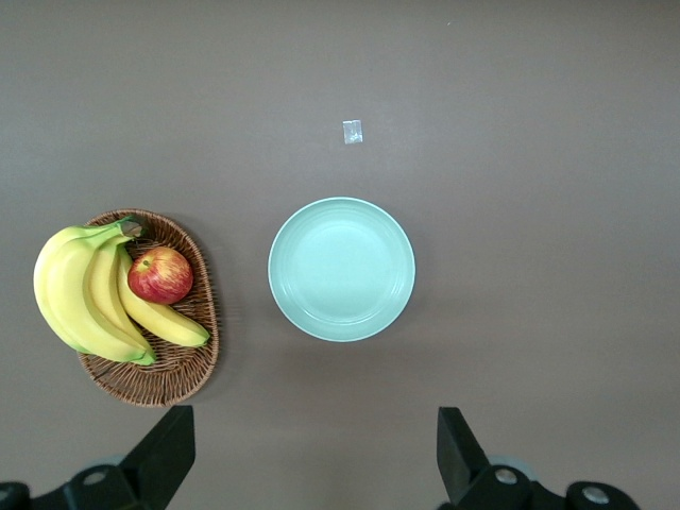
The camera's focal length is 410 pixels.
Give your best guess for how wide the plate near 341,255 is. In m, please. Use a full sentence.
For the plate near 341,255, the width is 0.197 m.
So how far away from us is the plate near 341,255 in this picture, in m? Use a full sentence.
From the look of it, the plate near 341,255 is 0.571 m from the camera.
